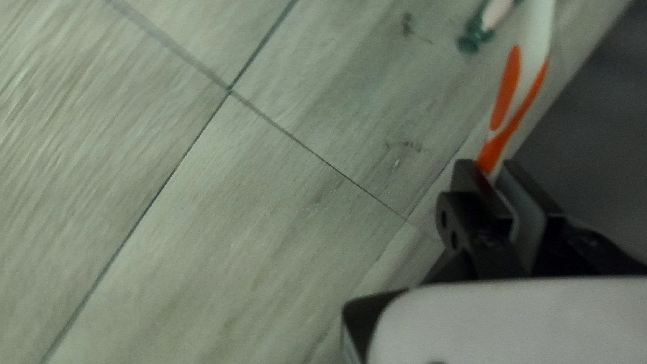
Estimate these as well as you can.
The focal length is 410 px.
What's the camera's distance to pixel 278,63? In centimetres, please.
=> Roughly 28.8 centimetres.
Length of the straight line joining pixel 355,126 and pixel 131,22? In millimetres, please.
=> Roughly 204 millimetres in a straight line.
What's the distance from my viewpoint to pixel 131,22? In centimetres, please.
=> Close to 21.9 centimetres.
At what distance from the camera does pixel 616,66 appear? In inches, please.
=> Somewhere near 25.5 inches.
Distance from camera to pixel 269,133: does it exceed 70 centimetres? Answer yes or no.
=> no
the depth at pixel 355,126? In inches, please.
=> 14.7 inches or so.
